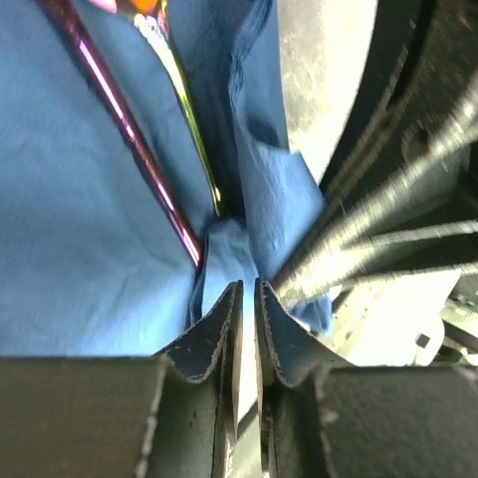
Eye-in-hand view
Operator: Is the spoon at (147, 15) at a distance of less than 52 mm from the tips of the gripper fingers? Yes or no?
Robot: No.
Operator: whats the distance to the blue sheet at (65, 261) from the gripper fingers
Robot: Around 65 mm.
